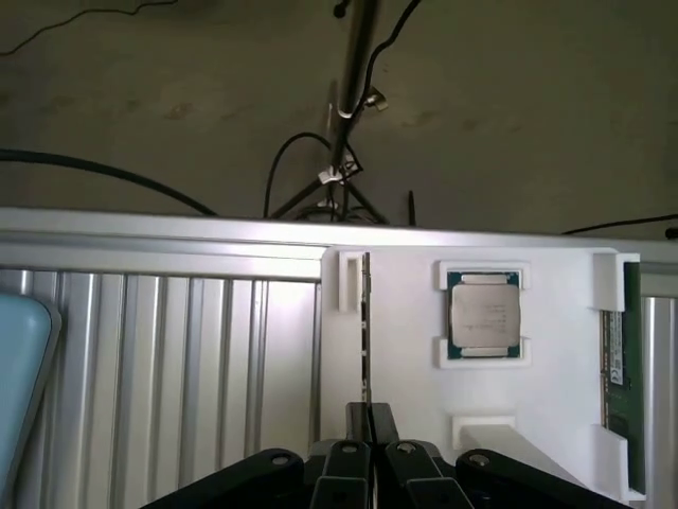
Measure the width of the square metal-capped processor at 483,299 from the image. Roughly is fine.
Around 42mm across.
